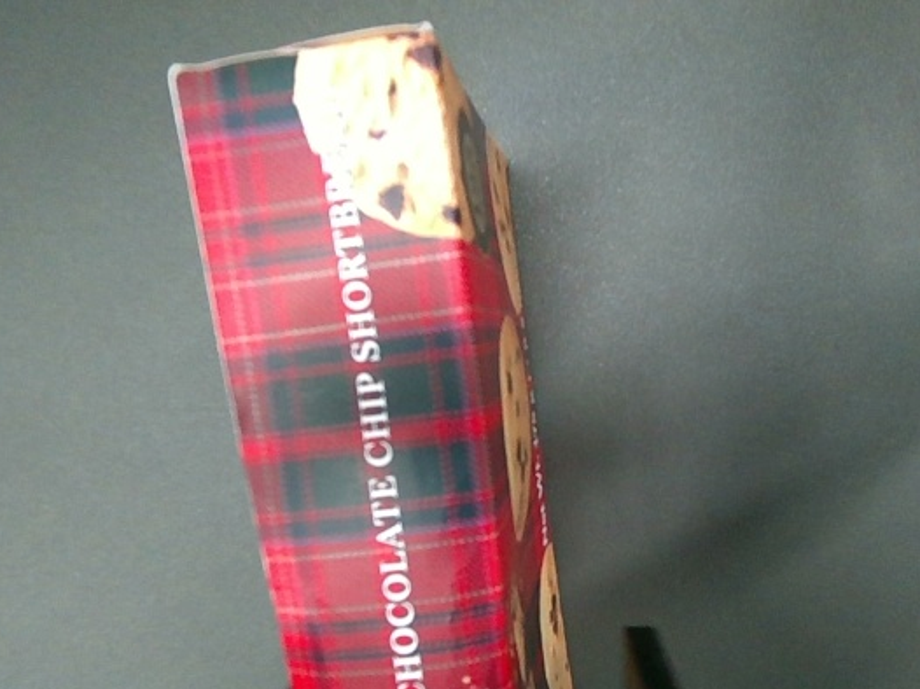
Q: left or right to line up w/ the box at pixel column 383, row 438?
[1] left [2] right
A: [1] left
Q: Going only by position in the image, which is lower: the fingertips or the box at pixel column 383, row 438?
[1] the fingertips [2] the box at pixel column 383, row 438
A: [1] the fingertips
